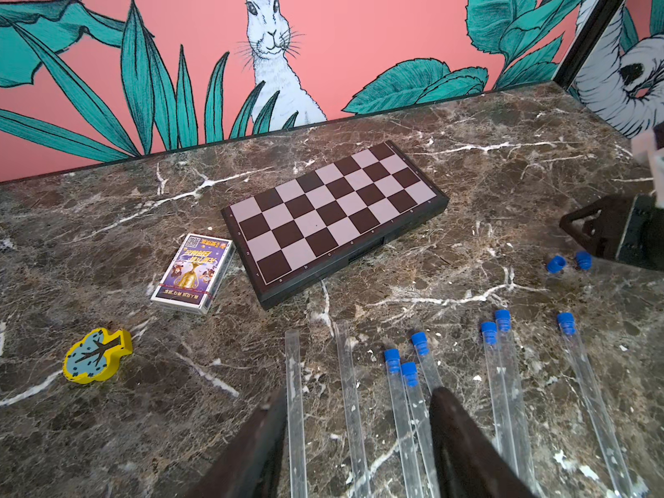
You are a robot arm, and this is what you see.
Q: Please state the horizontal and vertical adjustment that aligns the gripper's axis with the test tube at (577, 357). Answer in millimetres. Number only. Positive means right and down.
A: 246, 157
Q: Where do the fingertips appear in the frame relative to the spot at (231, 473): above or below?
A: above
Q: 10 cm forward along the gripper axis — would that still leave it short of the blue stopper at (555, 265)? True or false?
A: true
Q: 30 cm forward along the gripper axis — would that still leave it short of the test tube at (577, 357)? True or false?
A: false
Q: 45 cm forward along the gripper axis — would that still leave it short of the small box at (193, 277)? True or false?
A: false
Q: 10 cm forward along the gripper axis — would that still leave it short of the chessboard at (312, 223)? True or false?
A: true
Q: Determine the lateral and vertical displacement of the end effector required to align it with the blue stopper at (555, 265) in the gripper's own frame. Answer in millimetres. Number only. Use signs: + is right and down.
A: 258, 98
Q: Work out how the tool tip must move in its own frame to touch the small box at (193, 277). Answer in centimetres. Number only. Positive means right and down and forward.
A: -18.9, 9.6, 21.4
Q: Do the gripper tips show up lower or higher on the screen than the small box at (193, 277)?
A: lower
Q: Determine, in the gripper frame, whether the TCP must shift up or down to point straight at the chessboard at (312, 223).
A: down
